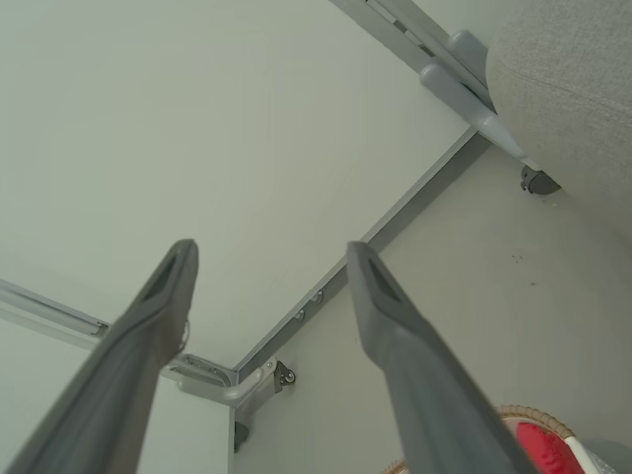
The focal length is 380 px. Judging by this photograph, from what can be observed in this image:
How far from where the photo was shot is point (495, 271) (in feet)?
2.240

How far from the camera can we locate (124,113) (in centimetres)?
67.0

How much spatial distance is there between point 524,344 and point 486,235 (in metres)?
0.209

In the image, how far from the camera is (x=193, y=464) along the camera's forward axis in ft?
2.781

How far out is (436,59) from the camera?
2.289ft

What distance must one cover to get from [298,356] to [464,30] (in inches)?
32.83

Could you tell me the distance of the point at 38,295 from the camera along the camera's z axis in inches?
34.95

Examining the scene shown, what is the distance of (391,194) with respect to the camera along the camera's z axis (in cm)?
84.8

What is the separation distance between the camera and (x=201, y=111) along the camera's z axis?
27.18 inches

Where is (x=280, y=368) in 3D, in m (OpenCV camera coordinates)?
(-0.094, 0.339, 0.982)

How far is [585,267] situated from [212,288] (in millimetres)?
743

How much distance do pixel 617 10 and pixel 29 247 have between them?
3.475ft

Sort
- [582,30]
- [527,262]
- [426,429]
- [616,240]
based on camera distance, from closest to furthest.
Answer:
[426,429] < [582,30] < [616,240] < [527,262]

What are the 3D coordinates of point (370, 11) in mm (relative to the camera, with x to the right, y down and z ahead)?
(93, -383, 639)

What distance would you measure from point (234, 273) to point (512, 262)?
0.585m

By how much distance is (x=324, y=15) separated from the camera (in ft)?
2.062

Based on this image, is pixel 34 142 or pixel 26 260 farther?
pixel 26 260

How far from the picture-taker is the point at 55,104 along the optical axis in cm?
63.8

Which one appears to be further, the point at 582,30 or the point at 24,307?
the point at 24,307

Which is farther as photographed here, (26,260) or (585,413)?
(26,260)

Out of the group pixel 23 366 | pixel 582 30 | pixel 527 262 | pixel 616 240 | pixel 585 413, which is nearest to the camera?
pixel 582 30

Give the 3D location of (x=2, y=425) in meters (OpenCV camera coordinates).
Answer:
(-0.601, 0.368, 0.642)
